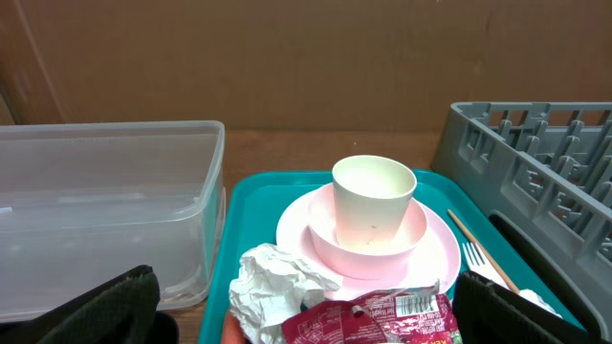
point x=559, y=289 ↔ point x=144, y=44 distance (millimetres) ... 667
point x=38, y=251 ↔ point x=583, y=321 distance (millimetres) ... 428
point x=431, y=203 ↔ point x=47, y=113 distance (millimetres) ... 717
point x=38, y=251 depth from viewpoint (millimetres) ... 225
